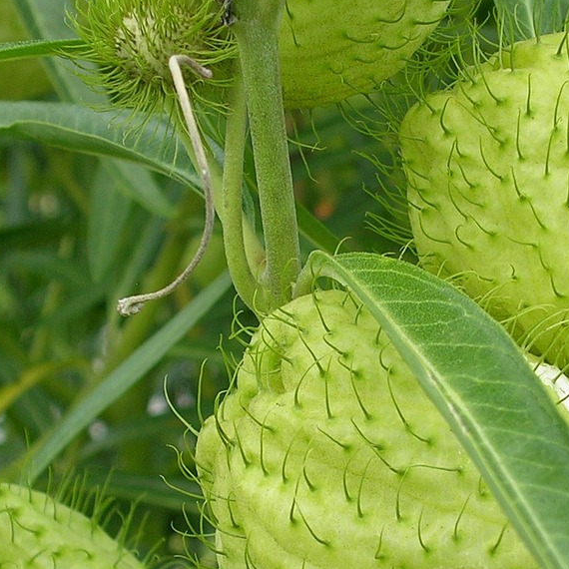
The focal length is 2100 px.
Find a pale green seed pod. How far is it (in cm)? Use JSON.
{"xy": [360, 489], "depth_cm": 29.7}
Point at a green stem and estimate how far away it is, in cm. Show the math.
Location: (235, 202)
Endpoints: (237, 74), (253, 308)
Apparent size = sqrt((253 - 237)**2 + (308 - 74)**2) = 235 px
Physical size ~ 3.5 cm
Depth = focal length * physical size / apparent size = 2100 * 3.5 / 235 = 31.3 cm
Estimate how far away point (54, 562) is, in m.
0.350
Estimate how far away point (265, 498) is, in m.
0.299
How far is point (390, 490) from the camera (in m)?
0.297
